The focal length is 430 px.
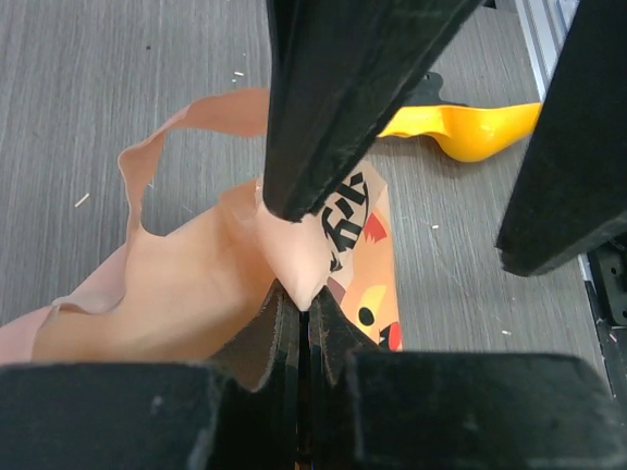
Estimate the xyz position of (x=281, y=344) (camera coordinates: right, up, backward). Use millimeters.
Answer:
(-7, -23, -90)

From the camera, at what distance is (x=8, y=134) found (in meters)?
0.289

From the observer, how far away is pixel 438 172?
0.382m

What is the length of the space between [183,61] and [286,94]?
30.7 cm

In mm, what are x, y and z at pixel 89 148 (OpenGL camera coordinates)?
(-159, 61, -302)

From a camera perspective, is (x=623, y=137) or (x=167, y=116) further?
(x=167, y=116)

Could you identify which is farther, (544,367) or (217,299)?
(217,299)

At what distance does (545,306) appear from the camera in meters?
0.370

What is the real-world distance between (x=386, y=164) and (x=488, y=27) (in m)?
0.228

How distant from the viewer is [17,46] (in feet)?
1.017

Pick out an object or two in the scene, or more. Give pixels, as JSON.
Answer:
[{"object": "film", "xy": [303, 301]}]

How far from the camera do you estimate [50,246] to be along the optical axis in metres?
0.275

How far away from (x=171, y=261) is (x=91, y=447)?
0.116 meters

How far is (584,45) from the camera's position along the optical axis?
0.102 meters

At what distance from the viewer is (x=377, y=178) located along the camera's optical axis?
16.7 cm

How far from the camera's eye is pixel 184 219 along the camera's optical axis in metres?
0.305

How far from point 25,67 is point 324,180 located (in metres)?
0.335

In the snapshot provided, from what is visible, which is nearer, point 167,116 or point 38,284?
point 38,284
